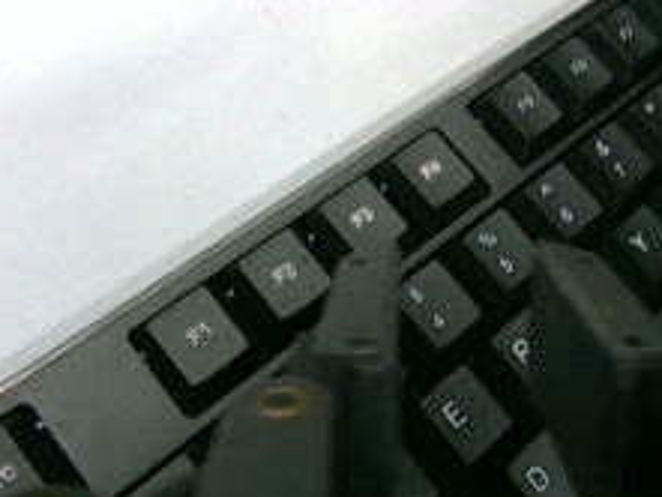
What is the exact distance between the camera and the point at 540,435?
0.383 feet

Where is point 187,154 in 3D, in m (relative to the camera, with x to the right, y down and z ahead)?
(-0.033, -0.022, 0.156)

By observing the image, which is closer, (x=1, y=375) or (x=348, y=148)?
(x=1, y=375)

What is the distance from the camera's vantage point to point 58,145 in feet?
0.506

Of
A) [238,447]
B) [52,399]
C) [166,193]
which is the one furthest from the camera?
[166,193]

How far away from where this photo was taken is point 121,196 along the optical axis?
151mm

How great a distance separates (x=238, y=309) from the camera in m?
0.123

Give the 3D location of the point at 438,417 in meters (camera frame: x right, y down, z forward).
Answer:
(0.020, 0.031, 0.116)

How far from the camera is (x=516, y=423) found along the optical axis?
11.9 centimetres

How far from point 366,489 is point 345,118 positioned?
0.356ft

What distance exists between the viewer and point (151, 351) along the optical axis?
11.9 centimetres

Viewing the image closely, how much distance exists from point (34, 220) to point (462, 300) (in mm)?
92

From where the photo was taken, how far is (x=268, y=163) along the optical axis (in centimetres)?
15.7

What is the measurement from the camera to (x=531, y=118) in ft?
0.462

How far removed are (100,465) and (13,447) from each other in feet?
0.043

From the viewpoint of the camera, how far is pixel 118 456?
11.2 centimetres

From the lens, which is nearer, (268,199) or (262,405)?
(262,405)

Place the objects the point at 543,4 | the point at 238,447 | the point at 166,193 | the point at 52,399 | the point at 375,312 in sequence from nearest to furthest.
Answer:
1. the point at 238,447
2. the point at 375,312
3. the point at 52,399
4. the point at 166,193
5. the point at 543,4

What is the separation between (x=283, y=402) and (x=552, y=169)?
93 millimetres

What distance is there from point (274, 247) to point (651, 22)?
11.5cm

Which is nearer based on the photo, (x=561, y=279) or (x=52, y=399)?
(x=561, y=279)

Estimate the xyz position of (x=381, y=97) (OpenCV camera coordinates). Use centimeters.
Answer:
(1.4, -3.9, 16.7)

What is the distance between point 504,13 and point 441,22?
0.020 meters
